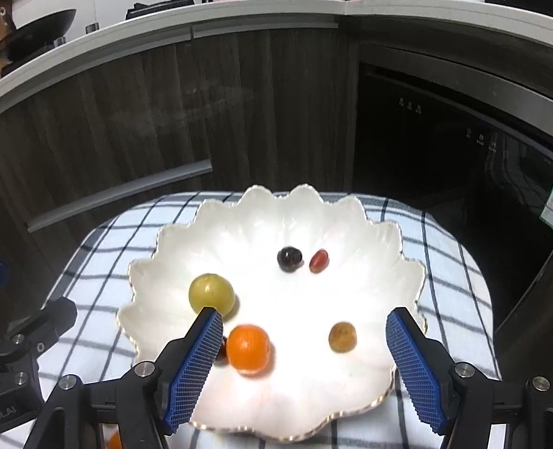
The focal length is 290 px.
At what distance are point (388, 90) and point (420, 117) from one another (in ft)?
0.375

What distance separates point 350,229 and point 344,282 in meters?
0.061

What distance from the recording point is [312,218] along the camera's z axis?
1.154ft

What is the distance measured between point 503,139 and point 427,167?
8.35 inches

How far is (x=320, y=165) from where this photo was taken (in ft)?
2.789

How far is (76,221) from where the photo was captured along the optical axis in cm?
66.5

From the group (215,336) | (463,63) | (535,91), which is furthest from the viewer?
(463,63)

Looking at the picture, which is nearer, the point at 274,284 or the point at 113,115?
the point at 274,284

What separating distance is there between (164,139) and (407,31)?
599 millimetres

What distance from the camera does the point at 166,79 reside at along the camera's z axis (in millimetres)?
565

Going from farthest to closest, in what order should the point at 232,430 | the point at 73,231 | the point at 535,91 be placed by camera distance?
the point at 73,231
the point at 535,91
the point at 232,430

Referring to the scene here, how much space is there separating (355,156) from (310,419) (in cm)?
74.4

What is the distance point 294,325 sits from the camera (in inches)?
11.04

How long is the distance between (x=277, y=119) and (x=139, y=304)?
597 millimetres

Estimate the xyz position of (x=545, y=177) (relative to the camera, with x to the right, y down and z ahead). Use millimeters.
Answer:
(385, -74, 279)

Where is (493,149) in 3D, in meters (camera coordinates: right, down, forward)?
(0.351, -0.128, 0.365)

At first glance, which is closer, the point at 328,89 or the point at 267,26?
the point at 267,26

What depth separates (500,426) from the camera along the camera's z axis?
0.495 ft

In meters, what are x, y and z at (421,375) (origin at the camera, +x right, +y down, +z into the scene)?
(0.043, 0.047, 0.072)

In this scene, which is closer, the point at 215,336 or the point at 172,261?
the point at 215,336

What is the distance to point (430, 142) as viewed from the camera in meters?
0.510

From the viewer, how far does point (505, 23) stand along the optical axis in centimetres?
22.8

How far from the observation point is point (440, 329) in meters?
0.251
